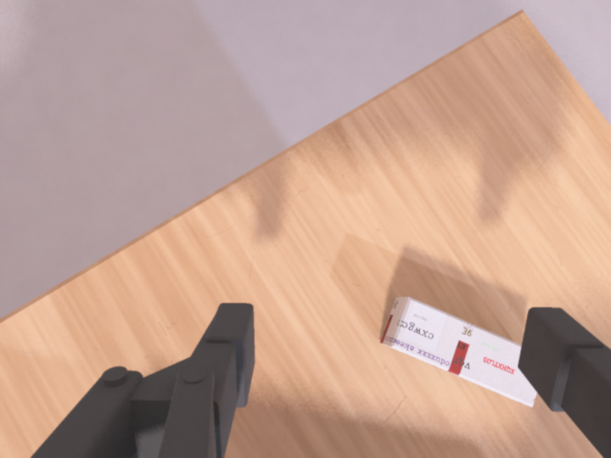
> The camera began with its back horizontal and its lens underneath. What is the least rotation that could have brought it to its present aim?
Approx. 11 deg.
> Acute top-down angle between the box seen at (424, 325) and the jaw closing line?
Approx. 22 deg.
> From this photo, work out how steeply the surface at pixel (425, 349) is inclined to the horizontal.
Approx. 0 deg.
